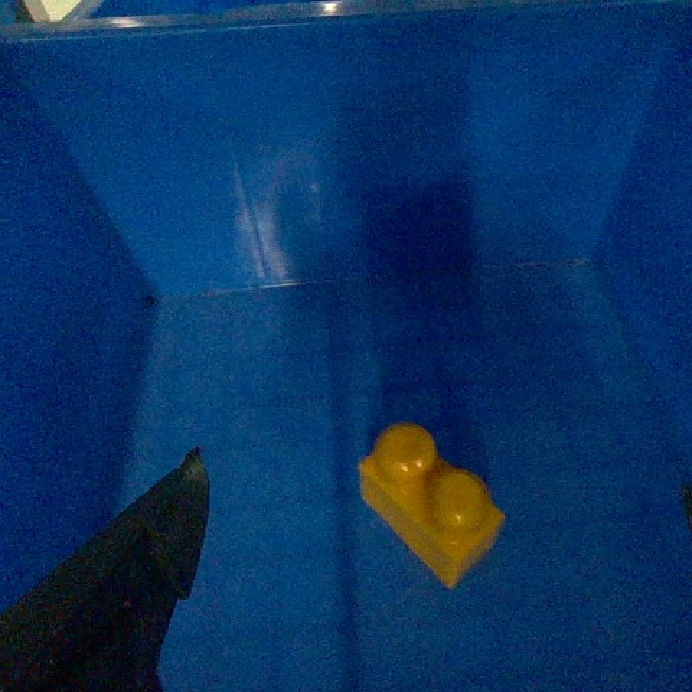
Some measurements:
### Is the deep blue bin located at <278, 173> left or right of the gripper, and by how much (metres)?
0.071 m left.

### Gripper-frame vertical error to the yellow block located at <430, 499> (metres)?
0.101 m down.

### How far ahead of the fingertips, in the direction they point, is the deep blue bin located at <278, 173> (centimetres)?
27.0 cm.

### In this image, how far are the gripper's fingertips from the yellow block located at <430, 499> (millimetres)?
144 mm.

